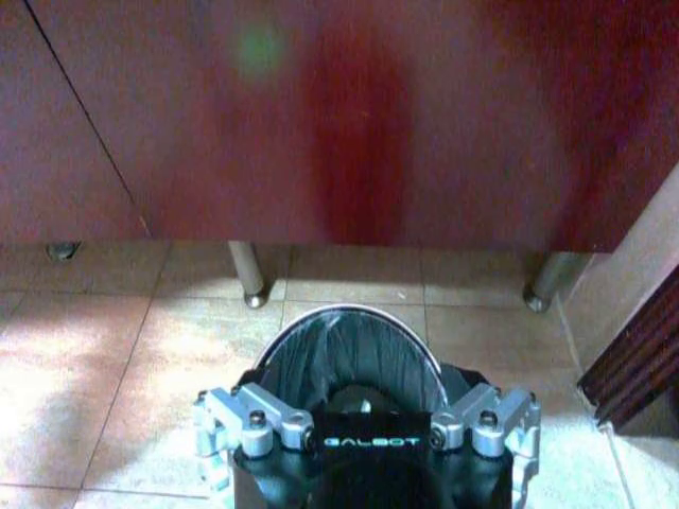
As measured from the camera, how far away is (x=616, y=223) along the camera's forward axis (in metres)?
0.51

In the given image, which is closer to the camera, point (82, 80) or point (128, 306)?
point (82, 80)

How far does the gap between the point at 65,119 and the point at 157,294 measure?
364mm

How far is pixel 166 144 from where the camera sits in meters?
0.47

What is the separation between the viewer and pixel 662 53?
1.190ft

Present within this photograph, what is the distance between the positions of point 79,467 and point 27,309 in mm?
346

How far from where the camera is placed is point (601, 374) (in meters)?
0.56

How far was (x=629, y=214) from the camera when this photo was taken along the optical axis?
1.627 feet

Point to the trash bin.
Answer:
[350,339]

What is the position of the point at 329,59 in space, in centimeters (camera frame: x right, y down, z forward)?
(-1.5, -17.1, 38.7)

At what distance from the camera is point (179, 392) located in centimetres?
64.5

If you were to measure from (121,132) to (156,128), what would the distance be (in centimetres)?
5.1

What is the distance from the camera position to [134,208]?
54.4 cm

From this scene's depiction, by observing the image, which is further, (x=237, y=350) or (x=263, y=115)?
(x=237, y=350)

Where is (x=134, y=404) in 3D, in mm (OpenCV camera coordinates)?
(-388, 200, 636)

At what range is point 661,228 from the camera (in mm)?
462

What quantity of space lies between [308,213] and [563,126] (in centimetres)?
34.9
